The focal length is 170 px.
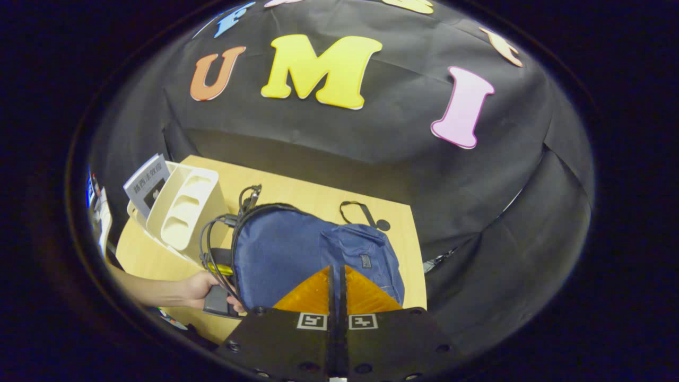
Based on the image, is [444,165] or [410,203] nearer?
[444,165]

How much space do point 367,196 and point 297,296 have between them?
1.735ft

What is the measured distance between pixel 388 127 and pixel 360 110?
8.9 cm

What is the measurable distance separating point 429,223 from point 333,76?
67.0 centimetres

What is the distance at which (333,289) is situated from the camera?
0.338 feet

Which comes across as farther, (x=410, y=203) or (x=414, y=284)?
(x=410, y=203)

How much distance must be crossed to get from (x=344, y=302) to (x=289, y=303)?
0.110ft

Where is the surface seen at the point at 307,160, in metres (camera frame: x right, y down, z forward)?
(-0.102, -0.123, 0.517)

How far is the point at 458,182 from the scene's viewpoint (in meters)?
0.466

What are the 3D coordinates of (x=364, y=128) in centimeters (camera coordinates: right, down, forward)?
(6.4, -20.5, 43.0)

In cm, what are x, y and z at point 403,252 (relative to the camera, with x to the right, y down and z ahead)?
(18.5, 18.8, 45.2)

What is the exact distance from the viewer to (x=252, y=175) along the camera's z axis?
0.549 metres

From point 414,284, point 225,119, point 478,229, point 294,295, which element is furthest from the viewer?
point 478,229

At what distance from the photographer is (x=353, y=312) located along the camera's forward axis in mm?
75

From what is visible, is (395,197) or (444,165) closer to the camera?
(444,165)

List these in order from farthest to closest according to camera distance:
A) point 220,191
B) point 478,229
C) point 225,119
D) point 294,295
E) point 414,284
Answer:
point 478,229 → point 225,119 → point 414,284 → point 220,191 → point 294,295

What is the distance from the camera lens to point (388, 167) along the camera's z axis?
492 mm

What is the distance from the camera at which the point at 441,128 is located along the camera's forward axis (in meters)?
0.360

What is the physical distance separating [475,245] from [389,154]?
58.9 cm

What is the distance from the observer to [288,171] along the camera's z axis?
561 millimetres

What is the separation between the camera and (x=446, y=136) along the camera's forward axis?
0.368 meters

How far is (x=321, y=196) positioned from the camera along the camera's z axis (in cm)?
55.1

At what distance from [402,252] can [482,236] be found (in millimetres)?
418
